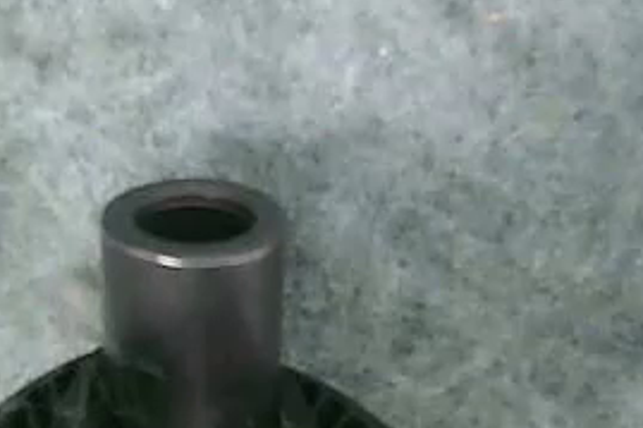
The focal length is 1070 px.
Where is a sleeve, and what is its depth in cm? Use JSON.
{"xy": [192, 283], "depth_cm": 10.4}
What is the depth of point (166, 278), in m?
0.10
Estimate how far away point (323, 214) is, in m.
0.13
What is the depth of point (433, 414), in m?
0.13
